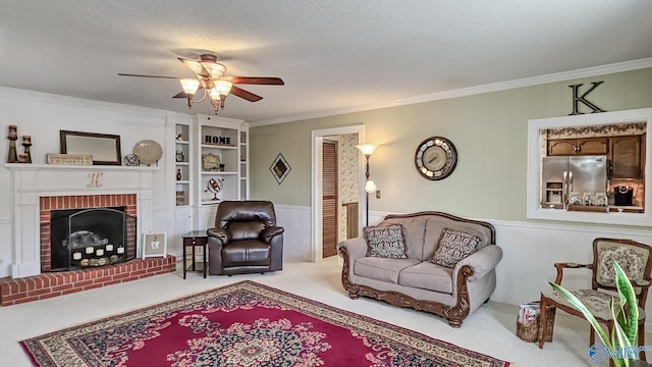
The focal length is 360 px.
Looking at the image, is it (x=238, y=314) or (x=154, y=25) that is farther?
(x=238, y=314)

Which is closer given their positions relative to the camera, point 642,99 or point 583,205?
point 642,99

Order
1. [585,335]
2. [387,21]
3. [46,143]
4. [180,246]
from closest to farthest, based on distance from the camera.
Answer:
[387,21] → [585,335] → [46,143] → [180,246]

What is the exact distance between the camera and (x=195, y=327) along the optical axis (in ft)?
11.0

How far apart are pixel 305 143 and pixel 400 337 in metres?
3.77

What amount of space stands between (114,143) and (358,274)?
3.99m

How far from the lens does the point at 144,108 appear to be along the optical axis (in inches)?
218

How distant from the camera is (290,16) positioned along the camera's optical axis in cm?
239

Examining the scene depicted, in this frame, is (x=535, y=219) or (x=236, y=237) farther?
(x=236, y=237)

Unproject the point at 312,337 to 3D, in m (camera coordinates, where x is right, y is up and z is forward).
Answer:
(-0.12, -1.35, 3.15)

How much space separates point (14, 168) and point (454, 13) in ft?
16.5

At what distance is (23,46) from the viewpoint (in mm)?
2934

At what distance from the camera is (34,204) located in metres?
4.46

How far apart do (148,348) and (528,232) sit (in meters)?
3.89

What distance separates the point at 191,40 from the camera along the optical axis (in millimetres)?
2793

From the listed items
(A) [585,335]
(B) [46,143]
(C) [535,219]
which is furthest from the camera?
(B) [46,143]

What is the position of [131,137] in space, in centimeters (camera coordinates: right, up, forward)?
(-295, 71, 548)

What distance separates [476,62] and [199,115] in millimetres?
4497

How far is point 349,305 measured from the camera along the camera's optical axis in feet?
13.0

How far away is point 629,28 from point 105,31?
12.4 ft

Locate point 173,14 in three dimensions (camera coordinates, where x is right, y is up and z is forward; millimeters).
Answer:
(-999, 1106, 2365)

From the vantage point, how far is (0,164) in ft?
14.2

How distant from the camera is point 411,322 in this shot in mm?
3520
